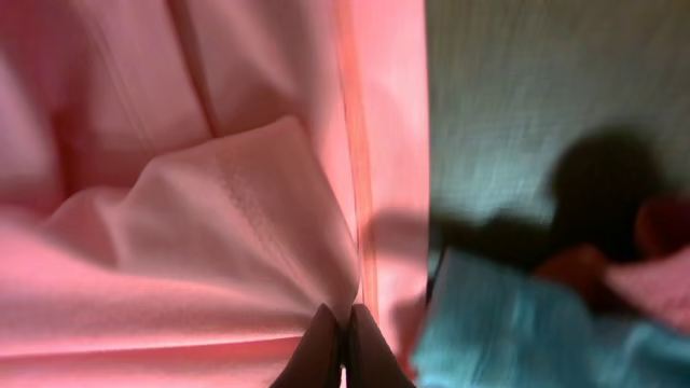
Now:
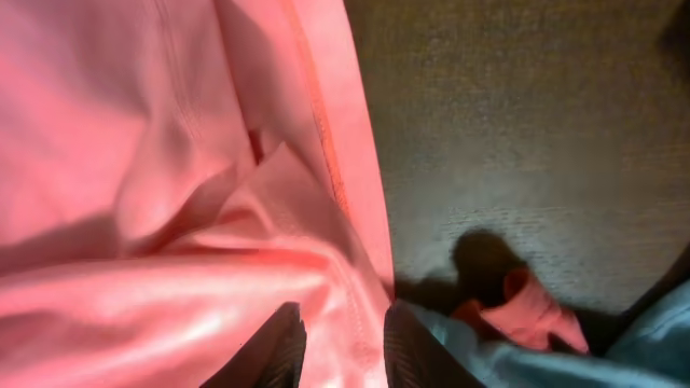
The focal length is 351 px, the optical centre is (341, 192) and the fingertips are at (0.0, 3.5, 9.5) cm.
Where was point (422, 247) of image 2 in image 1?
[498, 165]
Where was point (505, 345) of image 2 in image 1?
[641, 324]
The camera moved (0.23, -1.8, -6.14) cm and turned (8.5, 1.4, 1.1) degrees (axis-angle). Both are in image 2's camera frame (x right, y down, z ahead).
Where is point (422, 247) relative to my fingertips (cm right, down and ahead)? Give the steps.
Match in image 1: (498, 165)
Lens distortion: small
Corrected for the turn = (498, 165) rotated by (-8.5, -1.4, -1.1) degrees = (488, 214)
Shift in x = 488 − 422 = 66 px
Pixels from centre = 488 − 341 = 147 px
Depth = (focal length × move right − pixels from centre × move ahead) ÷ shift = (351 × 0.23 − 147 × (-6.14)) ÷ 66 = (80.73 − (-902.58)) ÷ 66 = 983.31 ÷ 66 = 14.9 cm
Right of the camera = (x − centre x) × depth ÷ focal length = (422 − 341) × 14.9 ÷ 351 = 3.4 cm
Down from the camera = (y − centre y) × depth ÷ focal length = (247 − 192) × 14.9 ÷ 351 = 2.3 cm
From the fingertips = (right, down, depth) − fingertips = (3.4, 2.3, 14.9) − (0.0, 3.5, 9.5) = (3.4, -1.2, 5.4) cm
Would closing now pinch that exact spot? no
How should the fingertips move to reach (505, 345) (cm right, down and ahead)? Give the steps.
Match in image 1: (641, 324)
Lens distortion: small
Corrected for the turn = (641, 324) rotated by (-8.5, -1.4, -1.1) degrees = (649, 378)
Shift in x = 649 − 505 = 144 px
Pixels from centre = 649 − 341 = 308 px
Depth = (focal length × move right − pixels from centre × move ahead) ÷ shift = (351 × 0.23 − 308 × (-6.14)) ÷ 144 = (80.73 − (-1891.12)) ÷ 144 = 1971.85 ÷ 144 = 13.7 cm
Right of the camera = (x − centre x) × depth ÷ focal length = (505 − 341) × 13.7 ÷ 351 = 6.4 cm
Down from the camera = (y − centre y) × depth ÷ focal length = (345 − 192) × 13.7 ÷ 351 = 6.0 cm
From the fingertips = (right, down, depth) − fingertips = (6.4, 6.0, 13.7) − (0.0, 3.5, 9.5) = (6.4, 2.5, 4.2) cm
Would closing now pinch that exact spot? no
